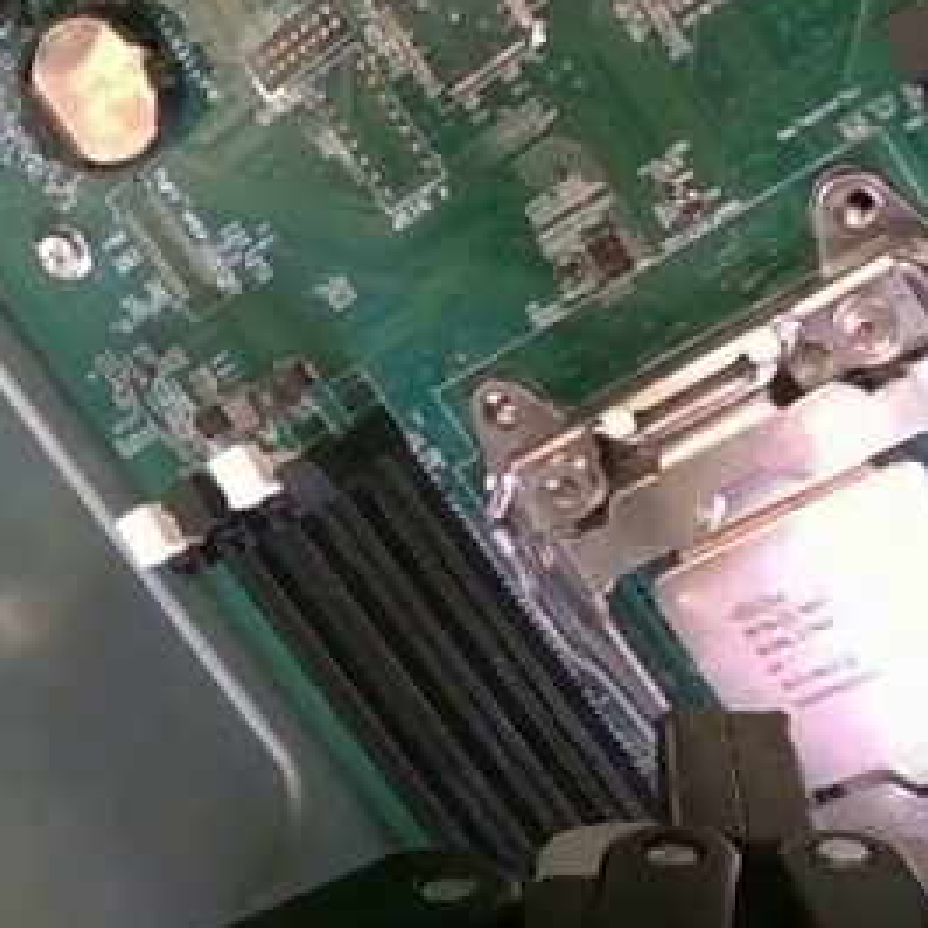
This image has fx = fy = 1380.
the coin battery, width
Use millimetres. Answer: 22
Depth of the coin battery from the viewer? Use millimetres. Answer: 183
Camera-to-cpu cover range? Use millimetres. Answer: 182
